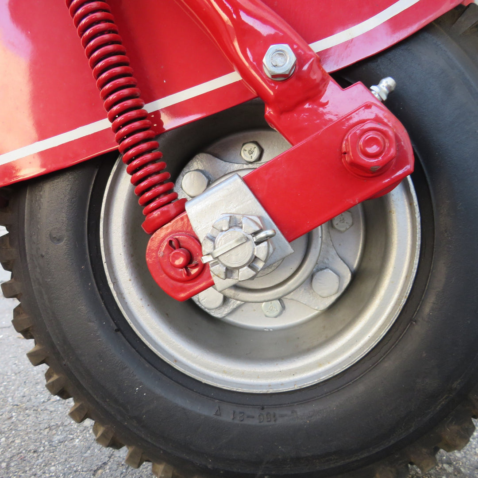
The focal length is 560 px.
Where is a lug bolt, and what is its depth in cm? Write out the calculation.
Pixel: (279, 62)
Endpoints: (277, 81), (281, 44)
Apparent size = sqrt((281 - 277)**2 + (81 - 44)**2) = 37 px
True size ~ 2.2 cm
Distance = focal length * true size / apparent size = 560 * 2.2 / 37 = 33.3 cm
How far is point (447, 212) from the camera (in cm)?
35.6
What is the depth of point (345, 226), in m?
0.44
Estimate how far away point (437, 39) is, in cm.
35.3
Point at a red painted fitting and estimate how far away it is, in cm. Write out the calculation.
Pixel: (369, 148)
Endpoints: (348, 167), (391, 129)
Apparent size = sqrt((391 - 348)**2 + (167 - 129)**2) = 57 px
True size ~ 3.3 cm
Distance = focal length * true size / apparent size = 560 * 3.3 / 57 = 32.4 cm
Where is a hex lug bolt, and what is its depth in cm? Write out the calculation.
Pixel: (325, 283)
Endpoints: (318, 270), (332, 294)
Apparent size = sqrt((332 - 318)**2 + (294 - 270)**2) = 28 px
True size ~ 2.2 cm
Distance = focal length * true size / apparent size = 560 * 2.2 / 28 = 44.0 cm
